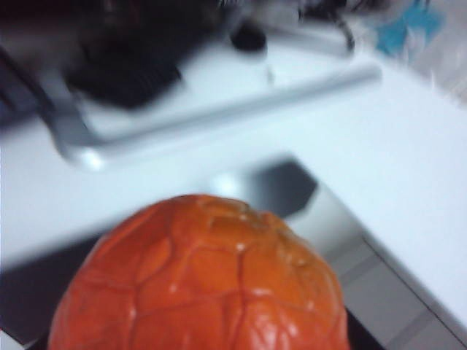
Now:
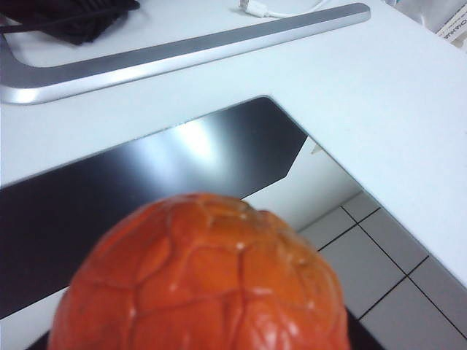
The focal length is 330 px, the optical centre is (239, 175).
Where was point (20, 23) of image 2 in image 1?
[87, 93]
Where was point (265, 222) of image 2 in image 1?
on the gripper
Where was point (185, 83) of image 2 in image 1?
[218, 141]
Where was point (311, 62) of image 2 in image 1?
[327, 121]
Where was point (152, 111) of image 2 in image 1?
[191, 165]
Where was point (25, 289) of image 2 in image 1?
hidden
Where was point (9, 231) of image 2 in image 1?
hidden
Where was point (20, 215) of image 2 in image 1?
hidden
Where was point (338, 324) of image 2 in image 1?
on the gripper
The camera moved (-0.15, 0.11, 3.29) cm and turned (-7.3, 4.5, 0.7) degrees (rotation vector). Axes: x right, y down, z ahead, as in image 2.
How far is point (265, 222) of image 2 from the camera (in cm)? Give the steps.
Same point in image 1: it moves with the camera, so can't triangulate
Depth by eye ≈ 7.9 cm
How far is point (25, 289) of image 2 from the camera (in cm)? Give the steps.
Same point in image 1: hidden, so can't triangulate
Depth by eye ≈ 12.2 cm
